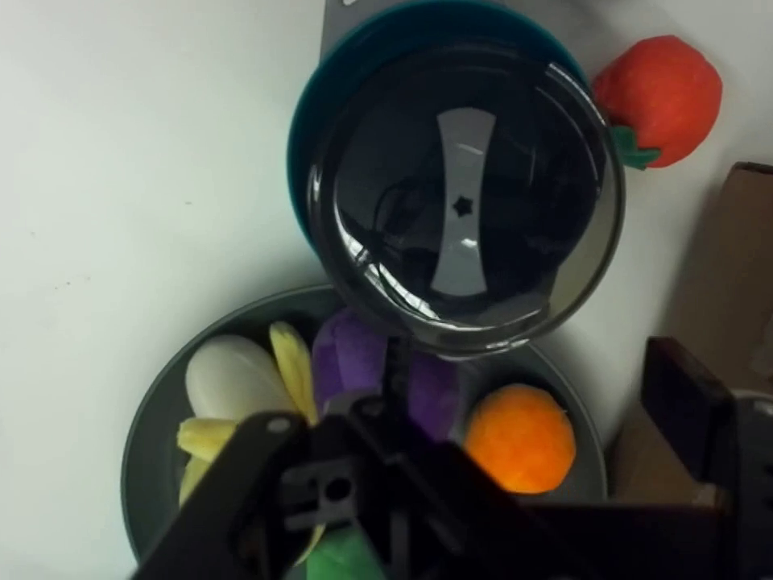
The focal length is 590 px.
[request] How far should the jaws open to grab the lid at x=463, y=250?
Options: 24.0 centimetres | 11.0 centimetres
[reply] 11.0 centimetres
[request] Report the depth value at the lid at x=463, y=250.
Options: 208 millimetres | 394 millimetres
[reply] 208 millimetres
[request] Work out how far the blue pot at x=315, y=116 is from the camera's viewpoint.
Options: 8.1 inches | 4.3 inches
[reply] 8.1 inches
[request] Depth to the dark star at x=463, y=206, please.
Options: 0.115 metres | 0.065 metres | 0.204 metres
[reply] 0.204 metres
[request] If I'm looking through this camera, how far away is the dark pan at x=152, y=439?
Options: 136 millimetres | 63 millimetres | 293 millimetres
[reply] 293 millimetres
